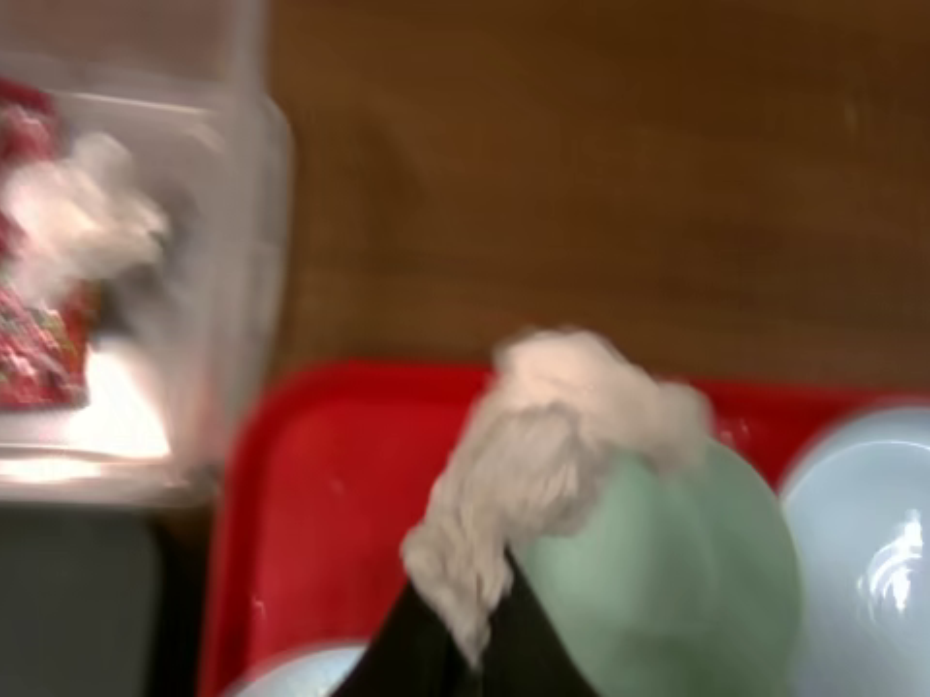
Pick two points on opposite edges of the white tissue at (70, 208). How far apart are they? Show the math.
True span ≈ 5.2 cm
Edge pixels: (52, 162), (98, 277)
Span in the image = √((98 - 52)² + (277 - 162)²) = 124 px
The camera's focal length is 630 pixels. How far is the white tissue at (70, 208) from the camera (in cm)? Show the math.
Depth = focal length · true span / span in the image = 630 · 5.2 / 124 = 26.4 cm
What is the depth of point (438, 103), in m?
0.290
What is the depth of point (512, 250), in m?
0.285
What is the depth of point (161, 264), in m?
0.261
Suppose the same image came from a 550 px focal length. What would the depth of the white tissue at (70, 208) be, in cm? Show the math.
Depth = focal length · true span / span in the image = 550 · 5.2 / 124 = 23.1 cm
